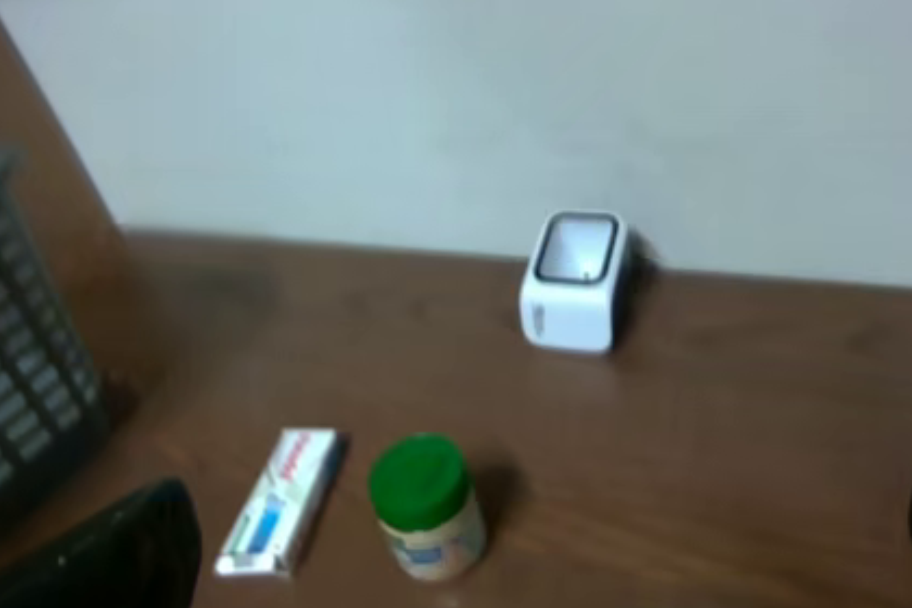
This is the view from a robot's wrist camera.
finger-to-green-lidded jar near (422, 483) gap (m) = 0.390
